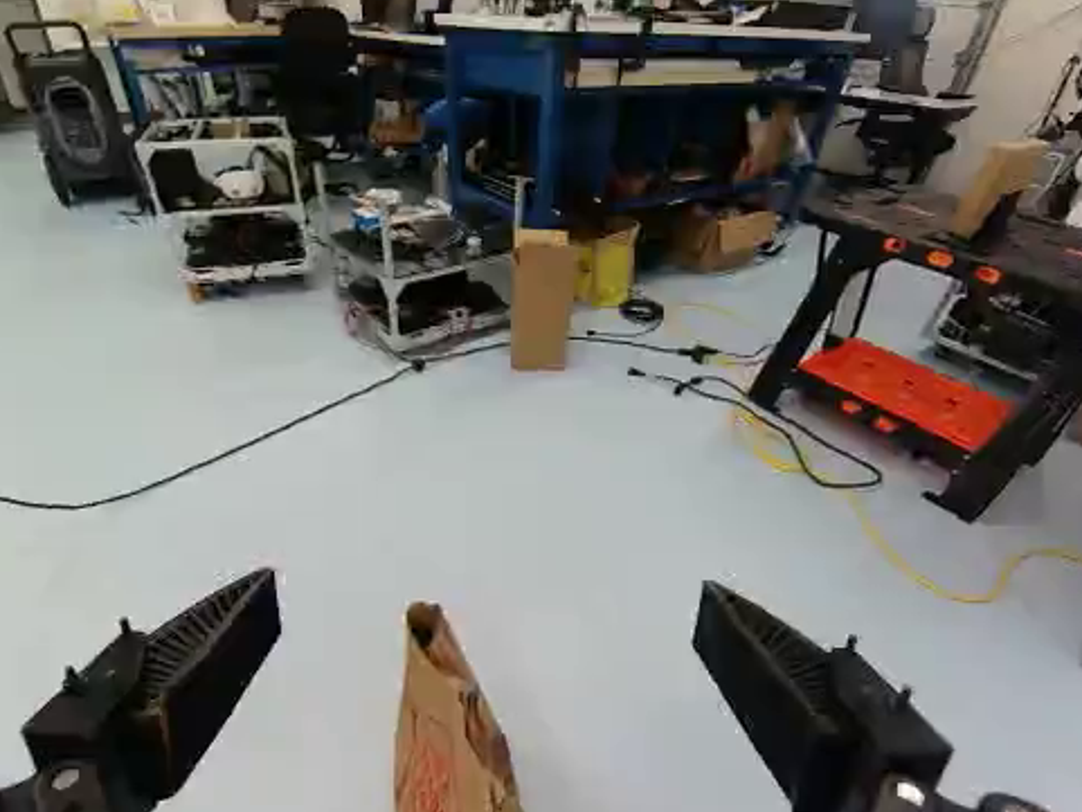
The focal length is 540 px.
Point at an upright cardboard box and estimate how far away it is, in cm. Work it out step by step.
Pixel: (543, 309)
Edge pixels: (544, 230), (544, 370)
Span in pixels = 370 − 230 = 140 px
Actual span ≈ 45.7 cm
Depth = focal length × actual span ÷ span in pixels = 540 × 45.7 ÷ 140 = 176.3 cm
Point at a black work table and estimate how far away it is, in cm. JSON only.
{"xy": [975, 266], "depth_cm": 117.0}
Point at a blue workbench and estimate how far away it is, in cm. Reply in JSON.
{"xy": [671, 48], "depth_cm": 179.5}
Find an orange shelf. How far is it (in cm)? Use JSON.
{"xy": [905, 392], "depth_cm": 160.6}
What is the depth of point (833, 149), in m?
4.10
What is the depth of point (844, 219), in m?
1.37
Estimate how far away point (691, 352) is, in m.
2.07
